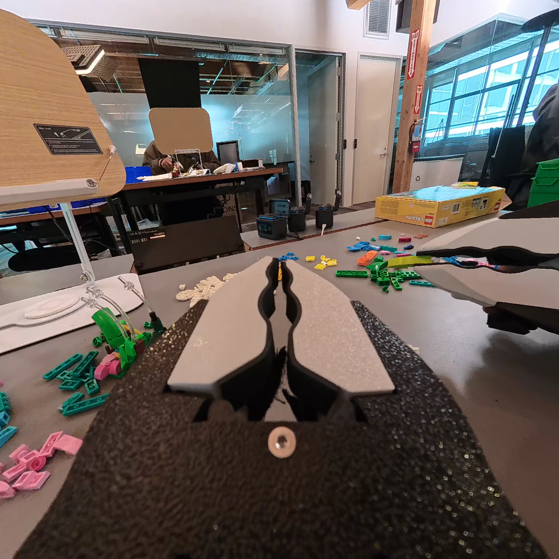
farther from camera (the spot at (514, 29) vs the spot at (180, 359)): spot at (514, 29)
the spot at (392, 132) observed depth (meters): 4.60
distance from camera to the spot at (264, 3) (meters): 3.04
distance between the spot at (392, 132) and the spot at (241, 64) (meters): 3.03
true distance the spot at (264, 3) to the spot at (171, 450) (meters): 4.70
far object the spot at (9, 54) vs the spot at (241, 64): spot at (241, 64)
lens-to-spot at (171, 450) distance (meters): 0.05
